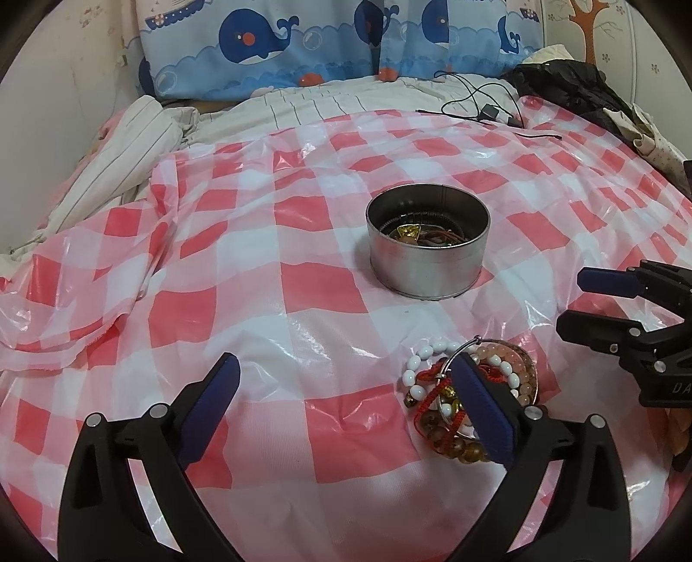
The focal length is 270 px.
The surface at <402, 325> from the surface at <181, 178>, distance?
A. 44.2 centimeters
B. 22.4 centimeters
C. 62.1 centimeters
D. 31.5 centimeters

A. 44.2 centimeters

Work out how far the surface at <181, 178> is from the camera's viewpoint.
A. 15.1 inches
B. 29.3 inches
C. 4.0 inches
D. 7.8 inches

A. 15.1 inches

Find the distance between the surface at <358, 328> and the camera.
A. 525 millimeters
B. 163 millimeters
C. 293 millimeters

B. 163 millimeters

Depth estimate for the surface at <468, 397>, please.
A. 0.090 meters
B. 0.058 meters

A. 0.090 meters

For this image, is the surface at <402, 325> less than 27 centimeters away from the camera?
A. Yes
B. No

A. Yes

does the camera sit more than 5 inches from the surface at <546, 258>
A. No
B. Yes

B. Yes

